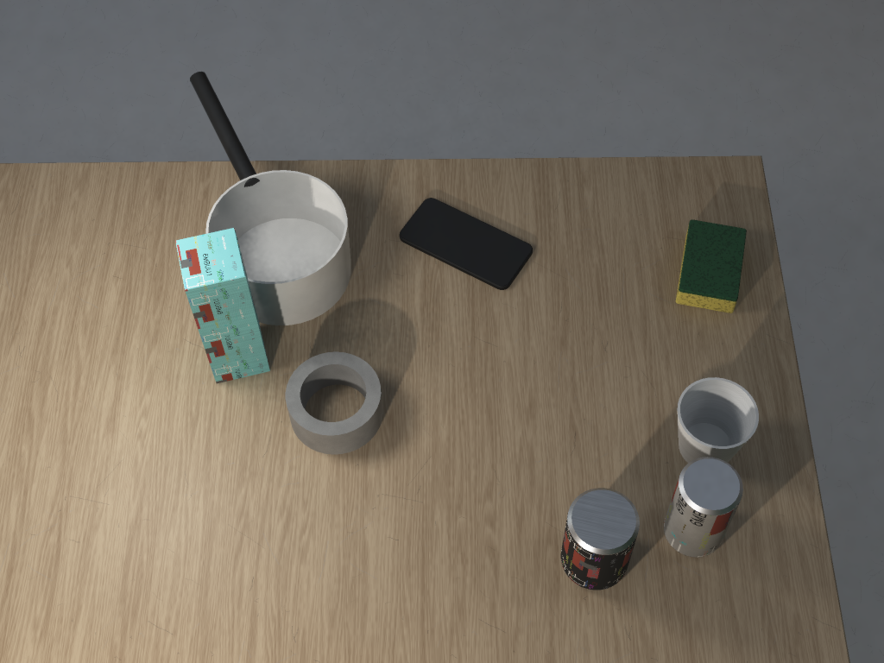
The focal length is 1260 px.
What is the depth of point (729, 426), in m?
1.442
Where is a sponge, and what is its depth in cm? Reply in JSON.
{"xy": [711, 266], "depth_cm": 154.4}
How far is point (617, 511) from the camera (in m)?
1.290
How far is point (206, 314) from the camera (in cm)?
137.9
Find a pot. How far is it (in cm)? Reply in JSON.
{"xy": [280, 230], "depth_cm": 161.7}
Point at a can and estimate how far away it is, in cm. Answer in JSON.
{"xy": [703, 506], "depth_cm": 127.9}
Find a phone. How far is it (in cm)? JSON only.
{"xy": [466, 243], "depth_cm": 159.7}
